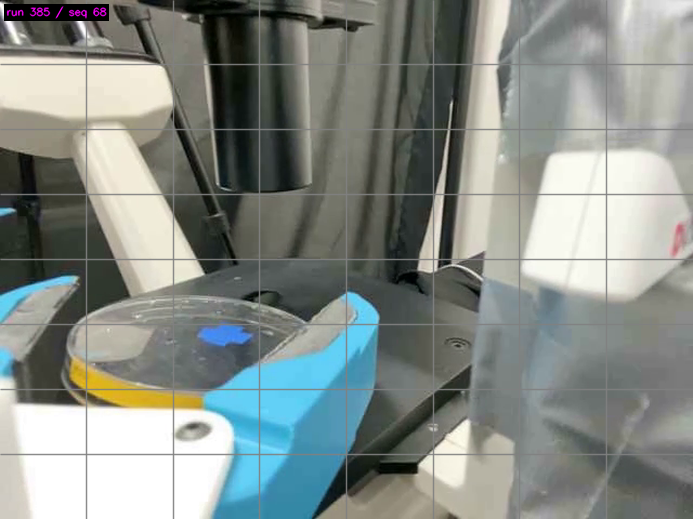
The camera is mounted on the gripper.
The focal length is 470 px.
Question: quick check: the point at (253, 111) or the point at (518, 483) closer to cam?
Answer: The point at (518, 483).

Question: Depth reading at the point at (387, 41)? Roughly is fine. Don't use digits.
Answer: Ninety centimetres.

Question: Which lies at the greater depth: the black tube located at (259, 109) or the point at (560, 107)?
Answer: The black tube located at (259, 109).

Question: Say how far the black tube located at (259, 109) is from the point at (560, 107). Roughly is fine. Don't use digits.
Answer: Fourteen centimetres.

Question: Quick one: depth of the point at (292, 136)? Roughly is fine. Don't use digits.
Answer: Twenty-one centimetres.

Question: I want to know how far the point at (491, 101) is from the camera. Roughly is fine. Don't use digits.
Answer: Ninety-one centimetres.

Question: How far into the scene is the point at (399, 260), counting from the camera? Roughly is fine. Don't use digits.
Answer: One hundred six centimetres.

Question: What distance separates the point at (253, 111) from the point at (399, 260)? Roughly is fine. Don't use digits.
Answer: Eighty-eight centimetres.

